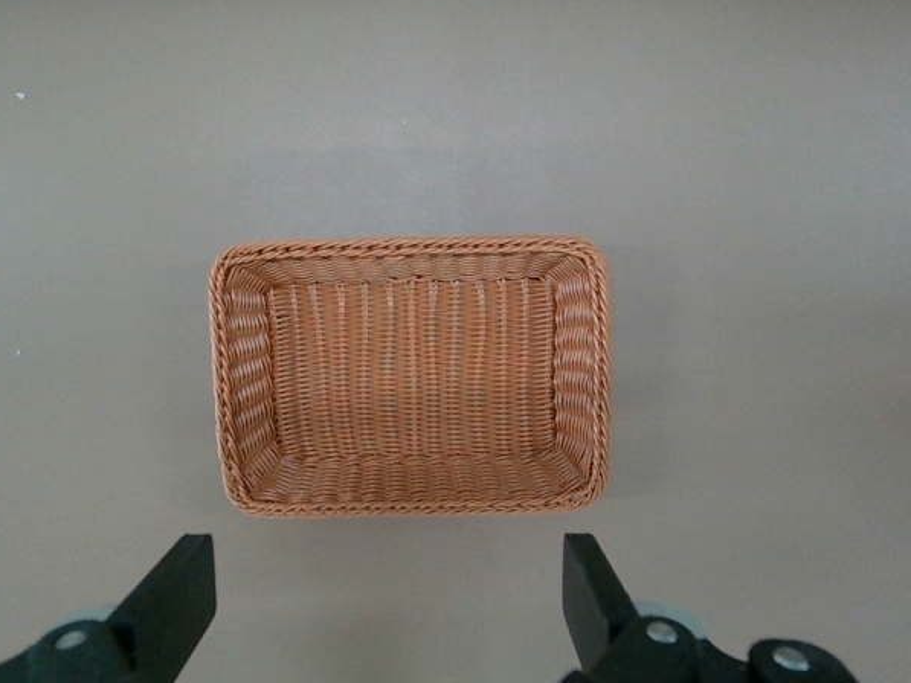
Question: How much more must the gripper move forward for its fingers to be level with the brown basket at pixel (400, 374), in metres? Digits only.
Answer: 0.406

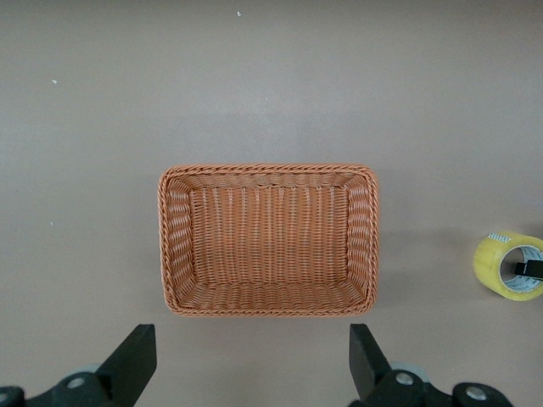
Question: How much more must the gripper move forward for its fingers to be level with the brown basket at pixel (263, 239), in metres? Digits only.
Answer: 0.409

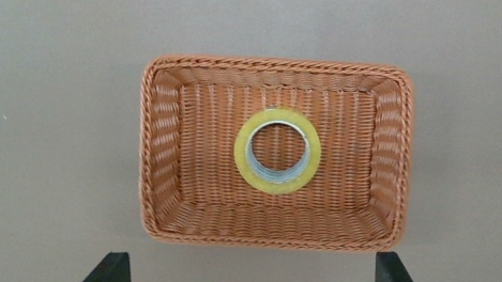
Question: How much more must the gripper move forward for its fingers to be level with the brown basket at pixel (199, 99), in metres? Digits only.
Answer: 0.419

